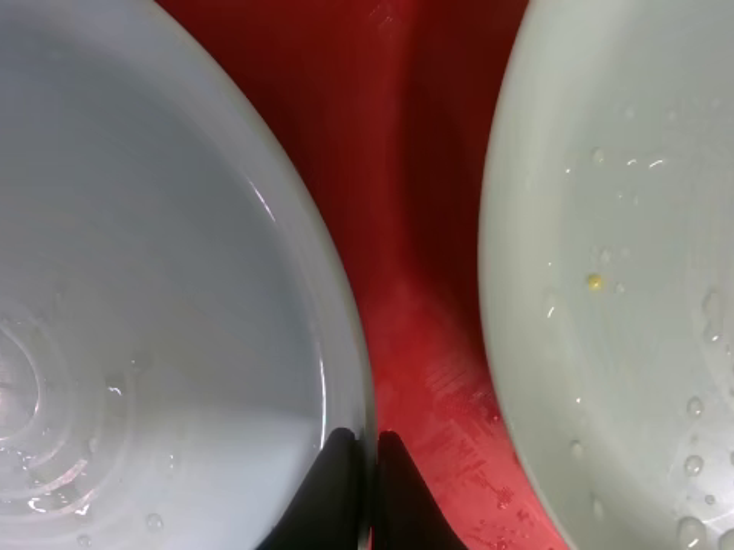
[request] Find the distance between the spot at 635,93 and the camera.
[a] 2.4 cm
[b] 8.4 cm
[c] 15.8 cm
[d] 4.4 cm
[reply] b
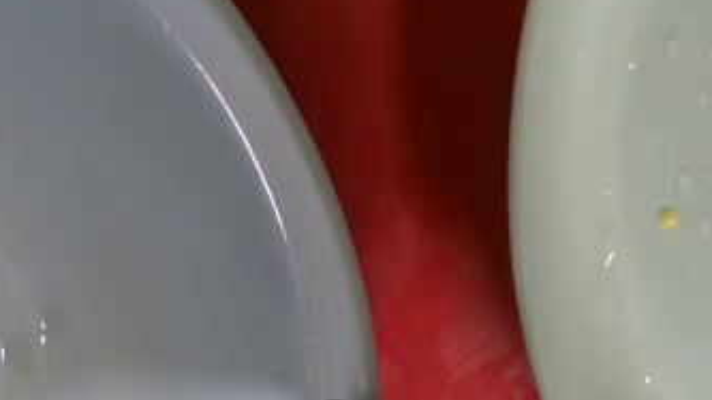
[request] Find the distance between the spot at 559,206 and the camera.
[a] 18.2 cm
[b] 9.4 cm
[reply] b
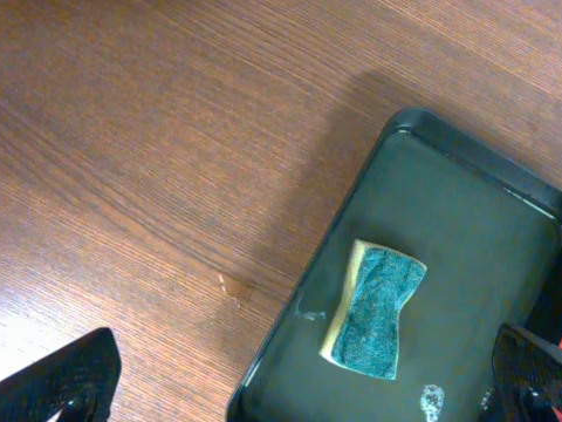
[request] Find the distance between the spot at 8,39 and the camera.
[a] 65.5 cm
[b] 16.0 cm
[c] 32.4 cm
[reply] c
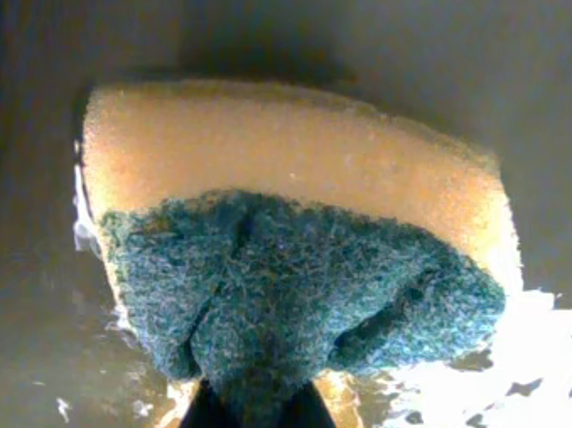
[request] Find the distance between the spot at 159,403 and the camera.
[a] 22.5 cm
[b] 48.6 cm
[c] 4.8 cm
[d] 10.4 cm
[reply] d
